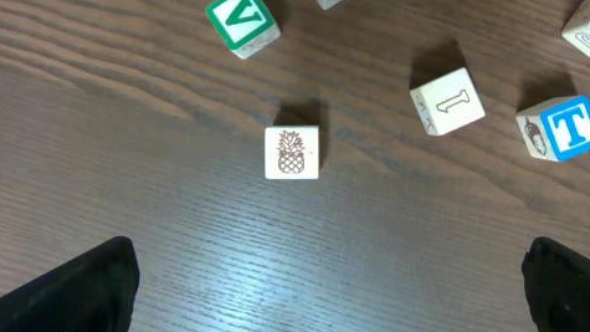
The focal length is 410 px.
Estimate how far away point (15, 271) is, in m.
0.259
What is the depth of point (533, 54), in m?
0.260
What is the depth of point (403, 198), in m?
0.260
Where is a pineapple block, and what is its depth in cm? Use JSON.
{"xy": [290, 142], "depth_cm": 22.8}
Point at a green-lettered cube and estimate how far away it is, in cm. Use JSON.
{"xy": [240, 15], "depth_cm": 22.9}
